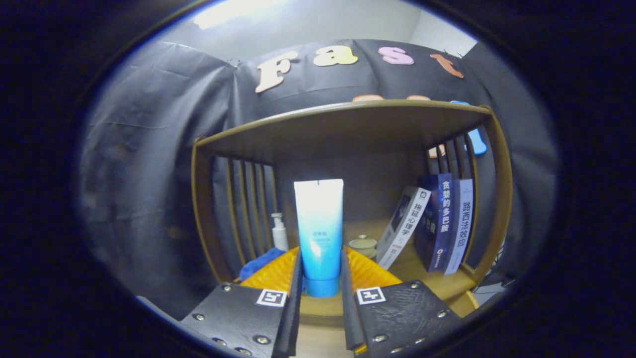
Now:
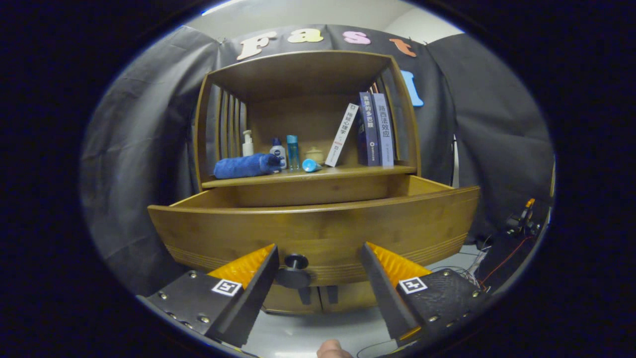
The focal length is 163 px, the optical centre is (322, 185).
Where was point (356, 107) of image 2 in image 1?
[427, 195]
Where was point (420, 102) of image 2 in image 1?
[483, 147]
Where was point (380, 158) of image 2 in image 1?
[445, 265]
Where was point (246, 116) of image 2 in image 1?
[274, 181]
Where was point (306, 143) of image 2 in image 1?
[354, 223]
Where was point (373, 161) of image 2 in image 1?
[436, 268]
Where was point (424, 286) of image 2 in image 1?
on the gripper
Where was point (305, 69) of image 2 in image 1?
[356, 130]
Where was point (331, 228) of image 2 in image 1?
out of view
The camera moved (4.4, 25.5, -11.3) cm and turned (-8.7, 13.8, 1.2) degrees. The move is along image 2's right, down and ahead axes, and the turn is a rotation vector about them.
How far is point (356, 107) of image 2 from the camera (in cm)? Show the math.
Same point in image 1: (427, 195)
Lens distortion: too large to triangulate
Depth ≈ 46.4 cm
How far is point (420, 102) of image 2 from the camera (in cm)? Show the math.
Same point in image 1: (483, 147)
Lens distortion: too large to triangulate
Depth ≈ 67.3 cm
